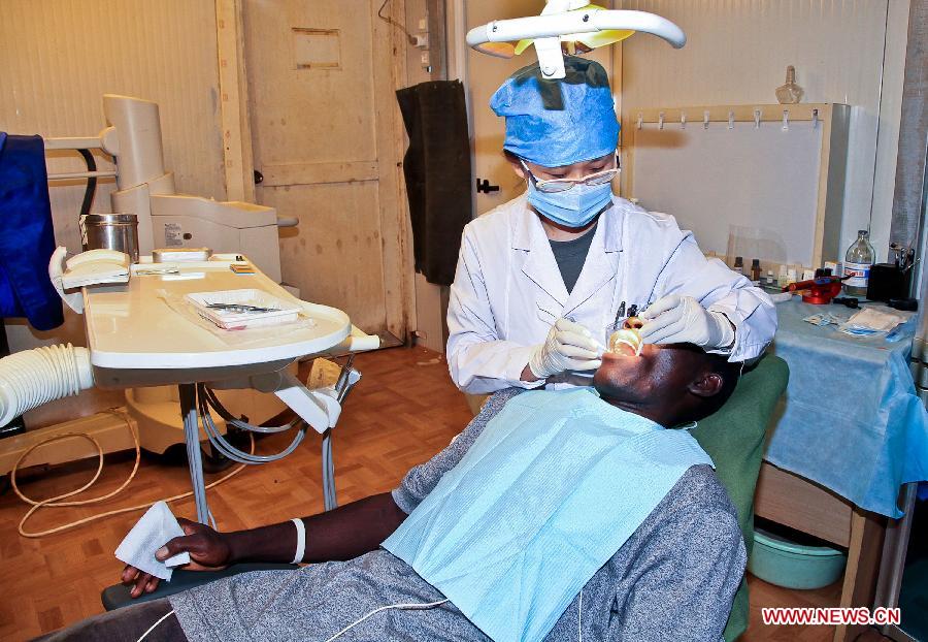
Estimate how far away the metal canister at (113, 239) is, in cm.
228.7
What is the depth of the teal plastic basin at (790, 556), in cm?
213.3
